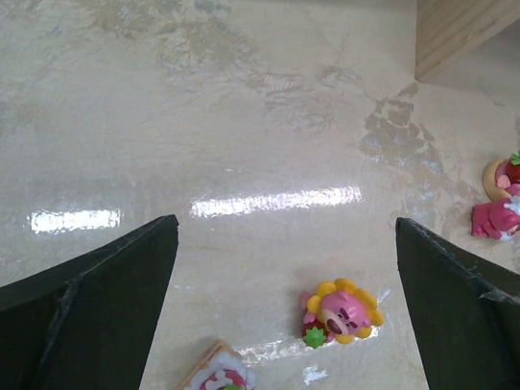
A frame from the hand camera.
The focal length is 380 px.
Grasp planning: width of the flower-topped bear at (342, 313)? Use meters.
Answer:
0.059 m
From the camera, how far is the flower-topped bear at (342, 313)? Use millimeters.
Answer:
280 mm
